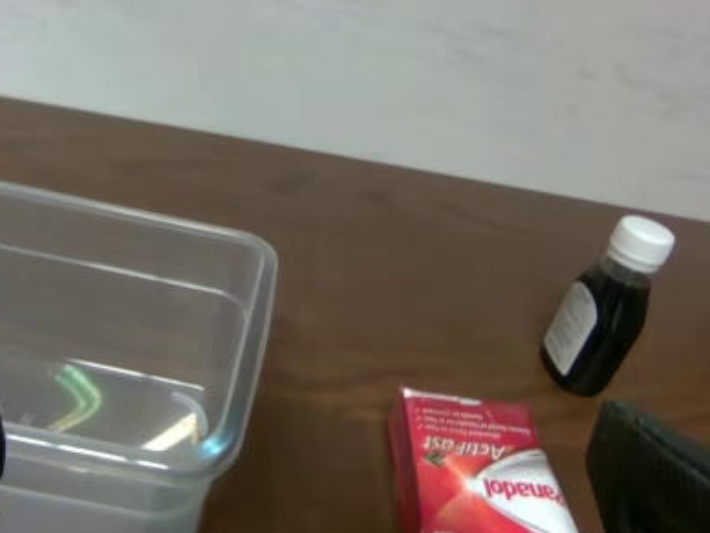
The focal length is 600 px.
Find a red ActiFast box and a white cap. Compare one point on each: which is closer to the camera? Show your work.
Red ActiFast box: pixel (480, 500), depth ≈ 24.7 cm
White cap: pixel (643, 239), depth ≈ 32.7 cm
Comparison: 24.7 < 32.7
Answer: red ActiFast box
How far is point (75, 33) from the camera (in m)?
0.562
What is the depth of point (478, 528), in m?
0.237
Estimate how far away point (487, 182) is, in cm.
62.6
